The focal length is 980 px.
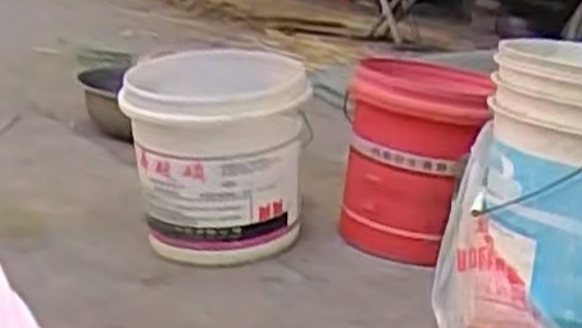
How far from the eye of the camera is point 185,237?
146.8 cm

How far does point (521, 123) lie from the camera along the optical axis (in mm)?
1118

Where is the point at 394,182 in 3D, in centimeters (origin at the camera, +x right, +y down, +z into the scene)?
(15.7, 2.8, 148.2)

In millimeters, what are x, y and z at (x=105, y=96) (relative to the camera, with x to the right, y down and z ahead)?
(-367, -134, 2007)

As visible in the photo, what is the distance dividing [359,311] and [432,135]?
31.6cm

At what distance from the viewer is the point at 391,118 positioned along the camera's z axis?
4.875 feet

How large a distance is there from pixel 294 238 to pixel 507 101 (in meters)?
0.485

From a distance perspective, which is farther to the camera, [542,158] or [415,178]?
[415,178]

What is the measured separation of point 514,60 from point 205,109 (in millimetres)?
438

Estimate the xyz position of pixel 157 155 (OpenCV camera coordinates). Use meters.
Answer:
(-0.188, -0.012, 1.415)

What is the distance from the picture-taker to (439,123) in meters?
1.440

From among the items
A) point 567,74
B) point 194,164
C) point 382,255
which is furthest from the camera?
point 382,255

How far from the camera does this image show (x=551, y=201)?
109.2cm

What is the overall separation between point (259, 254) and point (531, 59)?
57.6 centimetres

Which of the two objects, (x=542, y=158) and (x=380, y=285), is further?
(x=380, y=285)

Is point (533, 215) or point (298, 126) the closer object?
point (533, 215)

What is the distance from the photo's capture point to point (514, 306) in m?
1.150

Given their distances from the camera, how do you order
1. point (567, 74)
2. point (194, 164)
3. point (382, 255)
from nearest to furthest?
point (567, 74)
point (194, 164)
point (382, 255)

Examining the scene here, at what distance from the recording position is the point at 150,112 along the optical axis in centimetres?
139.4

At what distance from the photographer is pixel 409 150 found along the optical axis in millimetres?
1501

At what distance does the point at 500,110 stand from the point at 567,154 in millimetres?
145

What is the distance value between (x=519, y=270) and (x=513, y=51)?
0.263m

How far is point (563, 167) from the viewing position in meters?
1.059
